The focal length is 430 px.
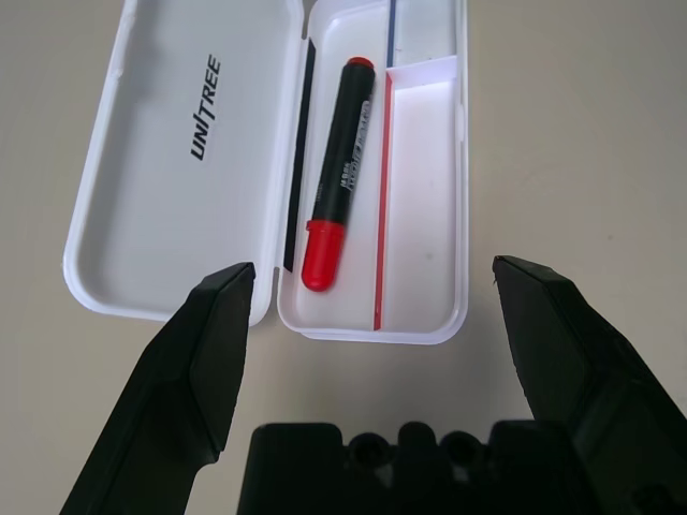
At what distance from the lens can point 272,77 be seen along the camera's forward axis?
23.1cm

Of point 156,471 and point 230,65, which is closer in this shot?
point 156,471

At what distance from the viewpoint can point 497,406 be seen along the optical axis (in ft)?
0.575

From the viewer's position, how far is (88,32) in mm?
328

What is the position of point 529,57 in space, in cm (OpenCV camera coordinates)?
(9.4, -10.3, 21.2)

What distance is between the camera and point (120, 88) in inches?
6.26

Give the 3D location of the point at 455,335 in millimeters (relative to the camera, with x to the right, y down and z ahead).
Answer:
(50, 33, 188)

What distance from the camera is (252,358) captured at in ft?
0.704

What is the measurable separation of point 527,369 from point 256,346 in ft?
0.483

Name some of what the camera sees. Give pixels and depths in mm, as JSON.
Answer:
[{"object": "rounded rectangular pencil case", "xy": [428, 230], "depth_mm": 201}]

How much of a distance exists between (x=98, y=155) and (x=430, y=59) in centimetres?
17.0

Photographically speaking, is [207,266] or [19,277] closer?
[207,266]

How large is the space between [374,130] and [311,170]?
39 millimetres

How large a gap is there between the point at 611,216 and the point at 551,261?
3.1 centimetres

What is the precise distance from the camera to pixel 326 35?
9.89 inches

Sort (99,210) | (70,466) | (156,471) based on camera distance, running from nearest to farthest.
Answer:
(156,471), (99,210), (70,466)

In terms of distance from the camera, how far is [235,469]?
20.3 cm

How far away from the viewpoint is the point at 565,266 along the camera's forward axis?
181 mm
